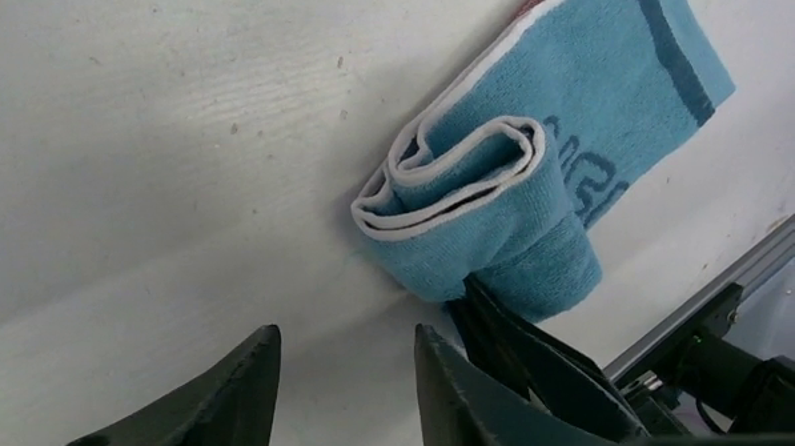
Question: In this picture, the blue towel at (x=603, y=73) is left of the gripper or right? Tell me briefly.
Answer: The blue towel? right.

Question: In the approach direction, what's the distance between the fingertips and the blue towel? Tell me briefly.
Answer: About 135 mm, forward only.

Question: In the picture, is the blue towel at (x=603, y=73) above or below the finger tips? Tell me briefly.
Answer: In the picture, the blue towel at (x=603, y=73) is above the finger tips.

